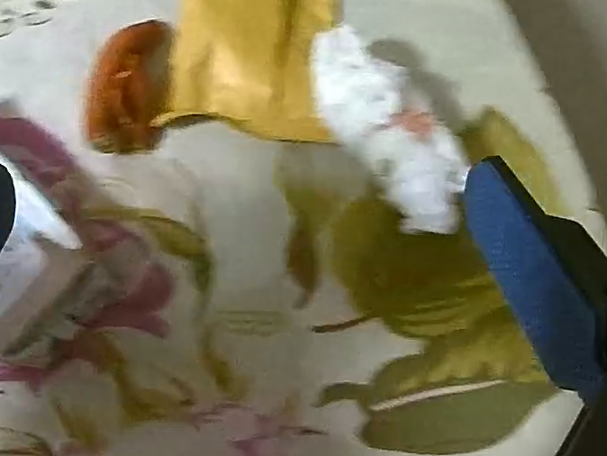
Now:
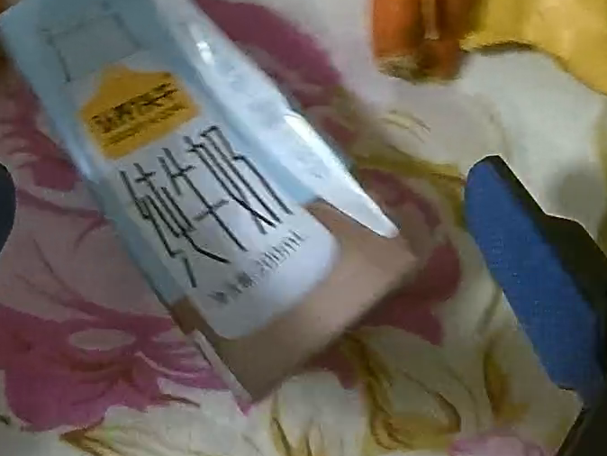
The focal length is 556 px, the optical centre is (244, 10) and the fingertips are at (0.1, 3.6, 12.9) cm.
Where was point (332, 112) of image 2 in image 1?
[69, 183]
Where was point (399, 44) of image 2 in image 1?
[101, 130]
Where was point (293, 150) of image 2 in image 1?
[22, 205]
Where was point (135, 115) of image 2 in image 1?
out of view
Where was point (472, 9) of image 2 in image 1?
[161, 96]
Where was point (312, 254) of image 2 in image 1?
[30, 265]
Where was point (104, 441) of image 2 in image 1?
out of view
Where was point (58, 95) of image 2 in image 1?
out of view
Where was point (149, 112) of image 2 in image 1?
out of view
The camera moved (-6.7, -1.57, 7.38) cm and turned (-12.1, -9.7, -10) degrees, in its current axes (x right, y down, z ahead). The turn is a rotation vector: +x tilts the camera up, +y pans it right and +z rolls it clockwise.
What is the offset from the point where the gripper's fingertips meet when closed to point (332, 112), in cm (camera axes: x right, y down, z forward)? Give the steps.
Match in image 1: (69, 183)
Lens distortion: too large to triangulate
Depth ≈ 15.8 cm
Right of the camera = (x - centre x) × depth / focal length = (332 - 244) × 15.8 / 556 = 2.5 cm
Down from the camera = (y - centre y) × depth / focal length = (112 - 10) × 15.8 / 556 = 2.9 cm
Offset = (right, down, depth) - fingertips = (2.5, 2.9, 15.8) - (0.1, 3.6, 12.9) = (2.4, -0.7, 2.9) cm
Between the fingers? no
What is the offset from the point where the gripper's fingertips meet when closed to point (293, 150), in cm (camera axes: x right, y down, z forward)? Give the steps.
Match in image 1: (22, 205)
Lens distortion: too large to triangulate
Depth ≈ 12.9 cm
Right of the camera = (x - centre x) × depth / focal length = (293 - 244) × 12.9 / 556 = 1.1 cm
Down from the camera = (y - centre y) × depth / focal length = (150 - 10) × 12.9 / 556 = 3.2 cm
Offset = (right, down, depth) - fingertips = (1.1, 3.2, 12.9) - (0.1, 3.6, 12.9) = (1.0, -0.4, 0.0) cm
Between the fingers? yes
